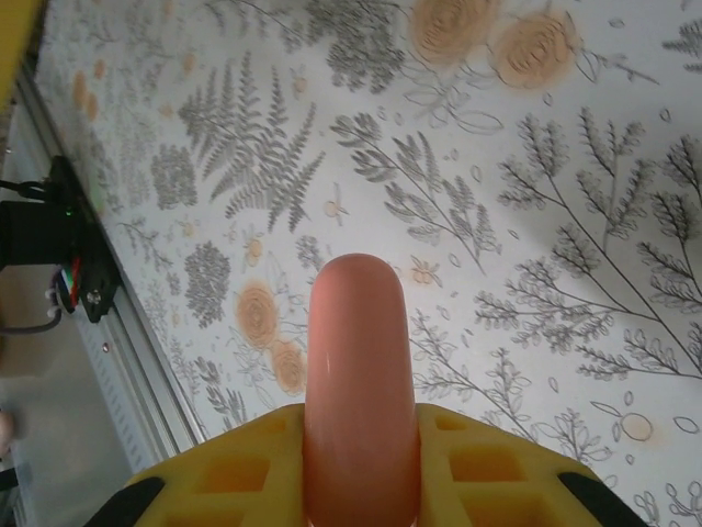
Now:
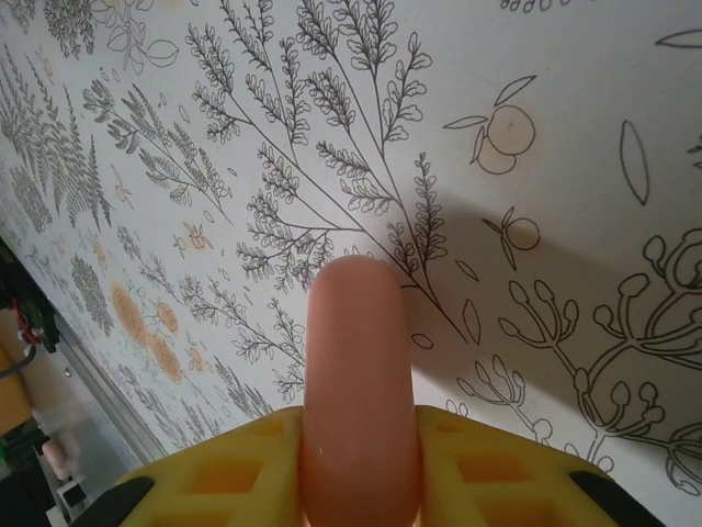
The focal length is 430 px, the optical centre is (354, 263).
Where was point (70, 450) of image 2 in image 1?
[28, 428]
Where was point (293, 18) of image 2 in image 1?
[664, 149]
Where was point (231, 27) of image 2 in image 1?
[583, 133]
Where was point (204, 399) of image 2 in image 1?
hidden
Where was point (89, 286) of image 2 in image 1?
[209, 274]
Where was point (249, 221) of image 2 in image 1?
[511, 278]
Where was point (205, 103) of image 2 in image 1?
[512, 174]
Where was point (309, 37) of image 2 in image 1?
[675, 168]
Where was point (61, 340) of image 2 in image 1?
[112, 314]
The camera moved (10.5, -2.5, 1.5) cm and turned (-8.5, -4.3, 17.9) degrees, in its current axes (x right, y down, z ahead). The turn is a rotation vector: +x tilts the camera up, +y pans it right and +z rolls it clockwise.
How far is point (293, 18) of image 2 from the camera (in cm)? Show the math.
Match in image 1: (664, 149)
Lens distortion: small
Without the rotation = (664, 149) rotated by (8.5, 4.3, -17.9) degrees = (672, -41)
Disparity in x = 672 - 293 = 379 px
Pixels from centre = 672 - 354 = 318 px
Depth = (focal length * move right - pixels from centre * move ahead) / disparity = (430 * 10.5 - 318 * 1.5) / 379 = (4515 - 477) / 379 = 4038 / 379 = 10.7 cm
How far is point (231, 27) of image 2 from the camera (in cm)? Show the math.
Match in image 1: (583, 133)
Lens distortion: small
Without the rotation = (583, 133) rotated by (8.5, 4.3, -17.9) degrees = (576, -26)
Disparity in x = 576 - 231 = 345 px
Pixels from centre = 576 - 354 = 222 px
Depth = (focal length * move right - pixels from centre * move ahead) / disparity = (430 * 10.5 - 222 * 1.5) / 345 = (4515 - 333) / 345 = 4182 / 345 = 12.1 cm
